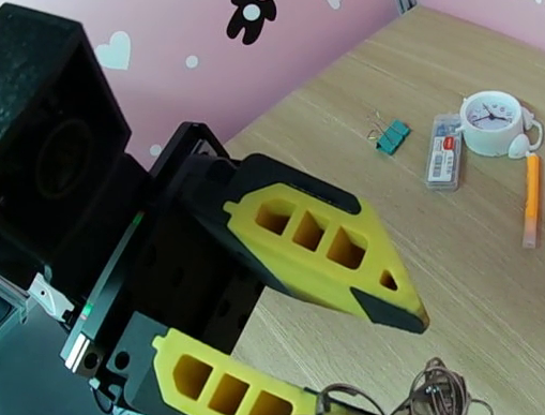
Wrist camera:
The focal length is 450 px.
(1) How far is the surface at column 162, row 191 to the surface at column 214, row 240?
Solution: Best guess: 2.4 cm.
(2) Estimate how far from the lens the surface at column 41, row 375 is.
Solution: The camera is 65.2 cm from the surface at column 41, row 375.
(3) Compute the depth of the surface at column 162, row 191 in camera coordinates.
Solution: I'd estimate 14.7 cm.
